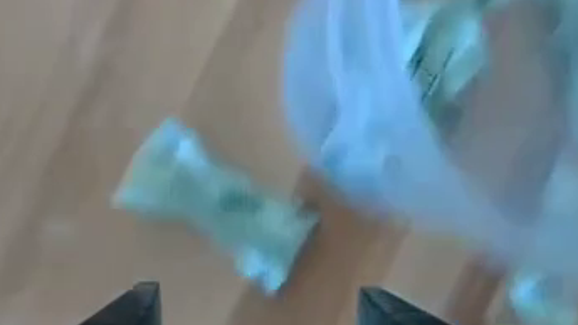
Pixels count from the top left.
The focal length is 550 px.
Looking at this photo, what's the depth of the spot at (x=345, y=138) (cm)?
19 cm.
Looking at this photo, what's the depth of the spot at (x=21, y=125) (cm)?
15 cm.
Looking at this photo, what's the depth of the spot at (x=323, y=76) (cm)?
19 cm.
Looking at this photo, what's the depth of the spot at (x=375, y=302) (cm)?
10 cm.
Looking at this photo, what's the depth of the spot at (x=521, y=251) (cm)?
21 cm.
Looking at this photo, what's the depth of the spot at (x=274, y=199) (cm)?
18 cm.
Kindly provide the distance between the spot at (x=274, y=199) and the spot at (x=21, y=125). (Unit: cm)
8 cm.
